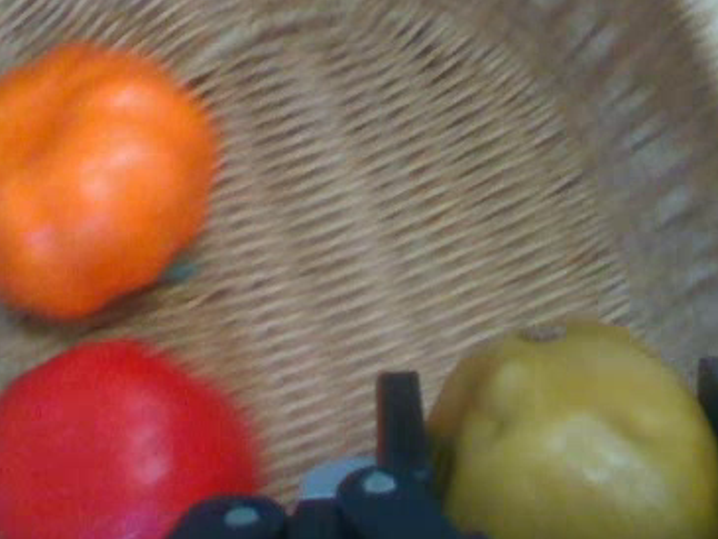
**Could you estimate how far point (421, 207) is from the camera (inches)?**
13.7 inches

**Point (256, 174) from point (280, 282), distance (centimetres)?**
3.3 centimetres

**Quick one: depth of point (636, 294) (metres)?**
0.329 metres

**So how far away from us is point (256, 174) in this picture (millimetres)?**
356 millimetres

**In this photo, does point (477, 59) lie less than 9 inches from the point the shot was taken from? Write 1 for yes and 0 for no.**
0

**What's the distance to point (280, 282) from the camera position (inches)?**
14.0 inches

